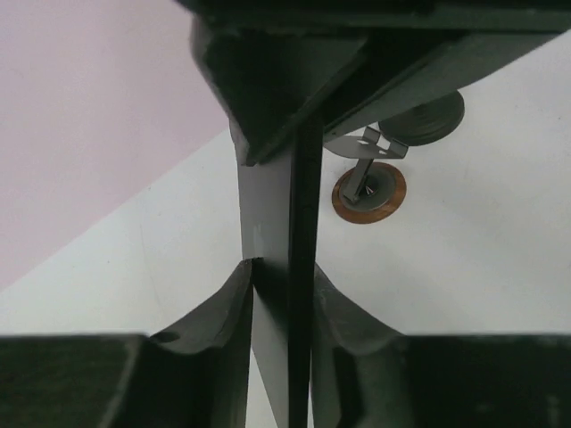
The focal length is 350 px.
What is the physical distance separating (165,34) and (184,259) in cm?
34.9

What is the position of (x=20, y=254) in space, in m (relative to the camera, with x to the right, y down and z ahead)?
(-0.505, 0.071, 0.651)

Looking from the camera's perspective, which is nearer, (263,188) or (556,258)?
(263,188)

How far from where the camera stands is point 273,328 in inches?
4.68

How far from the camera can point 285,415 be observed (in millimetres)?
119

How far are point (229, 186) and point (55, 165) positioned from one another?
30.1cm

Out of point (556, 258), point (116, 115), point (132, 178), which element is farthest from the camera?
point (132, 178)

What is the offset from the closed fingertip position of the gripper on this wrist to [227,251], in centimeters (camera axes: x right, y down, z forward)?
(-8.2, 3.0, 33.6)

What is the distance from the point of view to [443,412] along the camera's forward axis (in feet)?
0.112

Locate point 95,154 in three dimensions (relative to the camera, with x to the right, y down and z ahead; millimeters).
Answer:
(-336, -108, 600)

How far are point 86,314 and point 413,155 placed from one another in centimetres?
53.2

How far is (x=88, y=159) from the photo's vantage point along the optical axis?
1.969 feet

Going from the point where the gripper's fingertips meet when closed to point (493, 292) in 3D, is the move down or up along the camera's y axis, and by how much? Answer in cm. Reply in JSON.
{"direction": "down", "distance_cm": 5.1}

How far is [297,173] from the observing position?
8.2cm

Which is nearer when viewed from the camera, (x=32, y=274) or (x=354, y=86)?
(x=354, y=86)

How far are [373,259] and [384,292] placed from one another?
4.0 cm

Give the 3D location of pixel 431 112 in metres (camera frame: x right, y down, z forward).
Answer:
(0.187, -0.136, 0.454)

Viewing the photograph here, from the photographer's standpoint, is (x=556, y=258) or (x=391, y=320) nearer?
(x=391, y=320)

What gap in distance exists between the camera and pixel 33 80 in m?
0.504

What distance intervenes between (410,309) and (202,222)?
335 mm

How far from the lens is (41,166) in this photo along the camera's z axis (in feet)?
1.888

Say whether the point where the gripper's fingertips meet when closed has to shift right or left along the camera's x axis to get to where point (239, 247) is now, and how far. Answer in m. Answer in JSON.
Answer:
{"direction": "left", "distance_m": 0.065}

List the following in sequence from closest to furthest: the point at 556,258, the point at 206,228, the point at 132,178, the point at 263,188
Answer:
the point at 263,188
the point at 556,258
the point at 206,228
the point at 132,178

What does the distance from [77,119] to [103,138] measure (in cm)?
4.8

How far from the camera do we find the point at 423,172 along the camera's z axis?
0.425 m

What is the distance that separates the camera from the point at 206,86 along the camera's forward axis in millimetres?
610

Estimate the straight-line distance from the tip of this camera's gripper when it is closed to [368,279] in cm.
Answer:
24.6
